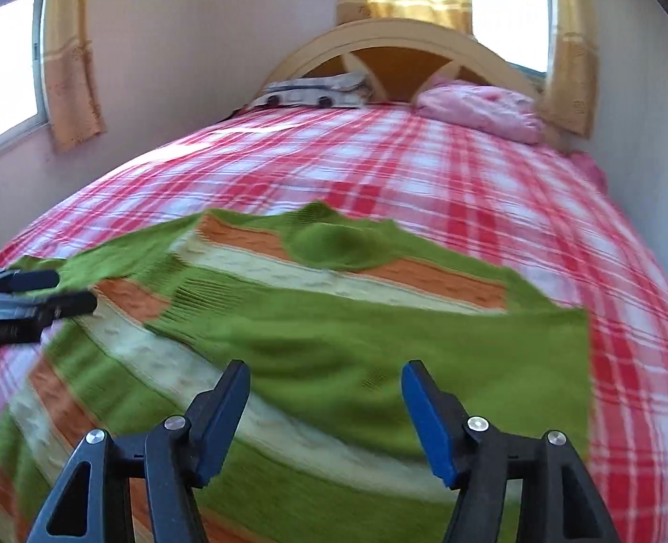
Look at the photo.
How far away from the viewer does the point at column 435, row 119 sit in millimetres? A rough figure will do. Roughly 1053 millimetres
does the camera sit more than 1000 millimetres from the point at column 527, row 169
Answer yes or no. No
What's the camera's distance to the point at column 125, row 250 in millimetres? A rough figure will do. Roughly 304 millimetres
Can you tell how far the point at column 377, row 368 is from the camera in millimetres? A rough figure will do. Roughly 166 millimetres
